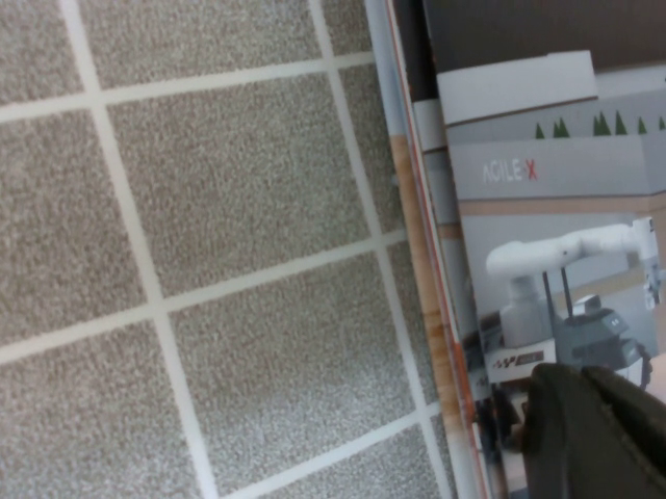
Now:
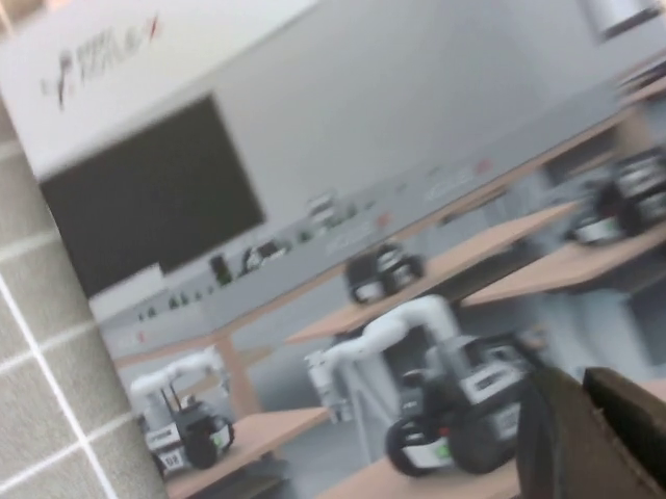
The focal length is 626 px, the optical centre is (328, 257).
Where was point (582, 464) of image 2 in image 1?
on the gripper
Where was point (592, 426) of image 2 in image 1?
on the gripper
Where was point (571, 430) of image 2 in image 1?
on the gripper
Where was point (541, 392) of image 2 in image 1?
on the gripper
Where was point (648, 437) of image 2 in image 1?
on the gripper
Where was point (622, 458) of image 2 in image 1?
on the gripper
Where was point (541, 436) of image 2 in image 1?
on the gripper
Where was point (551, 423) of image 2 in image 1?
on the gripper
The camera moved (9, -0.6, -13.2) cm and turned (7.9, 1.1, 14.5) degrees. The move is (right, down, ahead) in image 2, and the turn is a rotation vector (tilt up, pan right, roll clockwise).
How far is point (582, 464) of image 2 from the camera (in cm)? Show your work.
Same point in image 1: it moves with the camera, so can't triangulate
Depth ≈ 7.9 cm
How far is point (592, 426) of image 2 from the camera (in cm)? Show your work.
Same point in image 1: it moves with the camera, so can't triangulate
Depth ≈ 8.8 cm
